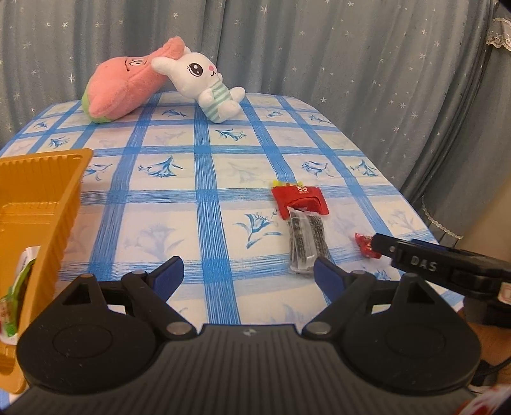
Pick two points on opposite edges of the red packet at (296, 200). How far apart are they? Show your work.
Real span ≈ 6.3 cm
Opposite edges: (276, 203), (324, 197)
Span in the image = √((324 - 276)² + (203 - 197)²) = 48 px
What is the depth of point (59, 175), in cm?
22.7
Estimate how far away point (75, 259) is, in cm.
19.7
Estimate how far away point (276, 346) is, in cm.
5.3
